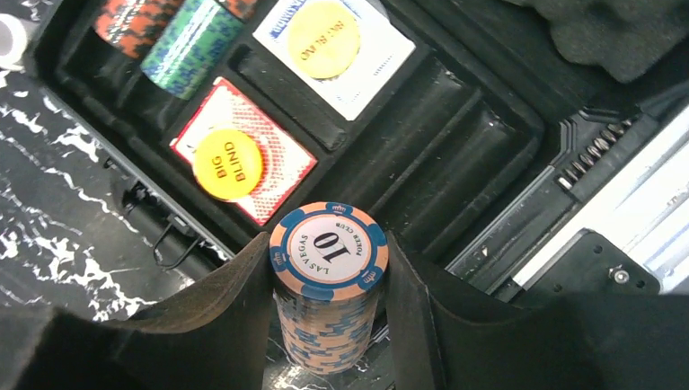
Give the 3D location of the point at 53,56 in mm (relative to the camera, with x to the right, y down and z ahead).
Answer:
(-208, -99, 270)

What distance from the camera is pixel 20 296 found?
356 millimetres

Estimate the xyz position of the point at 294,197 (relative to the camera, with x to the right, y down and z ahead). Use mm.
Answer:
(-37, 2, 282)

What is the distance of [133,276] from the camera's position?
339 millimetres

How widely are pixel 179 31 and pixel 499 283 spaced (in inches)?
11.81

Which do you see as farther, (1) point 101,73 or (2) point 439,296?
(1) point 101,73

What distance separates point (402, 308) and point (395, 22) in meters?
0.206

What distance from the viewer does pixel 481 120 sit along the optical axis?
0.904 ft

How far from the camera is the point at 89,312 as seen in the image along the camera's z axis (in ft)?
1.151

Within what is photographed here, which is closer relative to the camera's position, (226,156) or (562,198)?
(226,156)

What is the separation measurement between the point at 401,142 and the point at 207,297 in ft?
0.723

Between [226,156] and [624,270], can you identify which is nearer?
[226,156]

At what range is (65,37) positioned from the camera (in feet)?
0.882

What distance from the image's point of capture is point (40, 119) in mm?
323

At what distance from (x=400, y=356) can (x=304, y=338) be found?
3.9 centimetres

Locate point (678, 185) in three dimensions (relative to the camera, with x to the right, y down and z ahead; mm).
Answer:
(239, -7, 282)

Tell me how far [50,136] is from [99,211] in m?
0.076

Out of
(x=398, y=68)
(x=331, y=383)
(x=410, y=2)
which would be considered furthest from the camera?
(x=331, y=383)

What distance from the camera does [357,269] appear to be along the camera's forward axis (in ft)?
0.403

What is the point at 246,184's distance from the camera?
26.8 cm

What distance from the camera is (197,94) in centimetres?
27.8

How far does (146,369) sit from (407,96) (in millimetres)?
253

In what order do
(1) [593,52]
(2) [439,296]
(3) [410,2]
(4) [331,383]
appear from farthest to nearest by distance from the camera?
(4) [331,383] → (3) [410,2] → (1) [593,52] → (2) [439,296]
